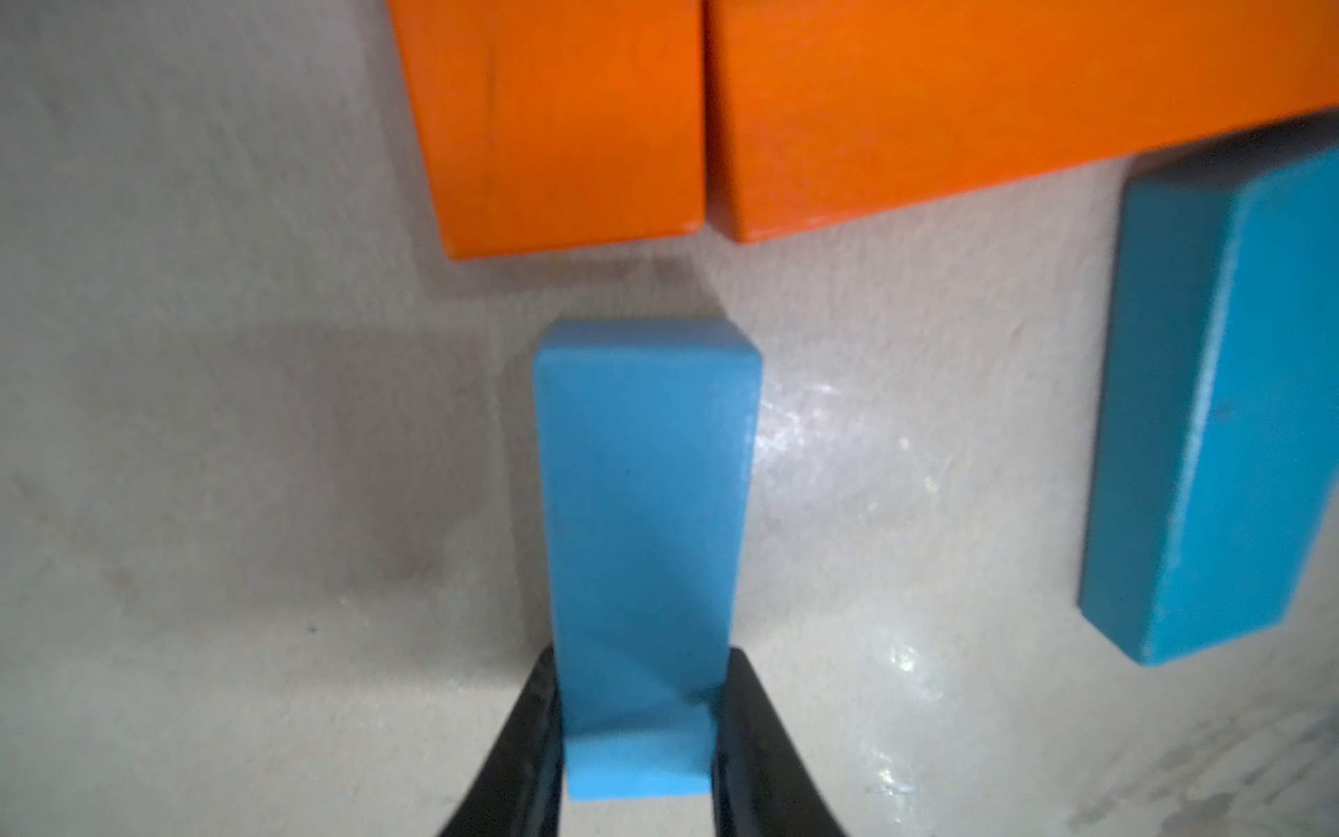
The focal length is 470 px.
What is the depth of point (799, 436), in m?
0.08
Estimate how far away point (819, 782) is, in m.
0.12
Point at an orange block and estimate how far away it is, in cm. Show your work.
Position in the image: (555, 91)
Edges: (418, 128), (701, 123)
Apparent span = √((701 - 418)² + (128 - 123)²) = 283 px
Real span ≈ 3.1 cm
Depth = focal length × real span / apparent span = 470 × 3.1 / 283 = 5.1 cm
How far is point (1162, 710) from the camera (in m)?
0.12
